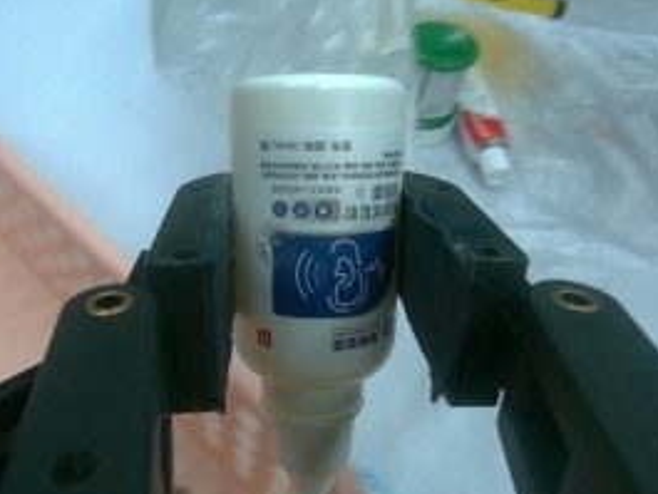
camera range to the small white dropper bottle near 321,130: 0.078 meters
dist the small white dropper bottle near 321,130 to point 294,110: 0.005 meters
3D dist point 358,107 to point 333,450: 0.061 meters
